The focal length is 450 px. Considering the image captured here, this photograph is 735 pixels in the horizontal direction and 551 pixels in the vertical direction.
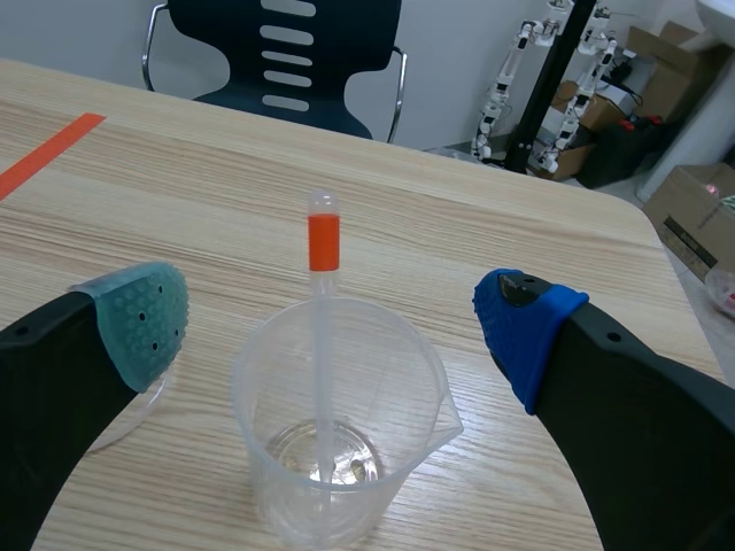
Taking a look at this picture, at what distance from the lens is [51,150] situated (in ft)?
1.18

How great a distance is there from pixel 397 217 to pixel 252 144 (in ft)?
0.51

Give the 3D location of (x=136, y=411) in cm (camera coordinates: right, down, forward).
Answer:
(-12.2, 7.1, 22.7)

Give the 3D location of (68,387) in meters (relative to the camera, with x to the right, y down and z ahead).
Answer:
(-0.058, 0.022, 0.084)

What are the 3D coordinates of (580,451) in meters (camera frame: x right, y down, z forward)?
(0.041, 0.036, 0.089)

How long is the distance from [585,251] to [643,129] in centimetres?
167.2

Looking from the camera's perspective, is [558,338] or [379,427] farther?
[379,427]

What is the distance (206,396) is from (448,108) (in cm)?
154.9

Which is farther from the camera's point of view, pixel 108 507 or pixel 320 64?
pixel 320 64

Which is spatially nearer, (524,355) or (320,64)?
(524,355)

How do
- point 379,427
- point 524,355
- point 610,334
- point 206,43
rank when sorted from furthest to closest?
point 206,43
point 379,427
point 524,355
point 610,334

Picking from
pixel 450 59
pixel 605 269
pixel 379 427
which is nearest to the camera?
pixel 379 427

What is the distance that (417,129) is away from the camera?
1.62 m

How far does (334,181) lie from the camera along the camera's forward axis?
389mm

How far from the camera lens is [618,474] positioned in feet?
0.26

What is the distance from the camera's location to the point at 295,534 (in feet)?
0.61

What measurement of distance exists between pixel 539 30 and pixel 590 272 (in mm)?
1313

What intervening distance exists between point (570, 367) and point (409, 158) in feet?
1.19

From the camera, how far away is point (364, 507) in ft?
0.49

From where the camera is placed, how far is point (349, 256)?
330mm

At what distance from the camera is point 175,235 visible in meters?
0.32

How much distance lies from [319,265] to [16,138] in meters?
0.36

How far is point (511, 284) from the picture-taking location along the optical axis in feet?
0.35
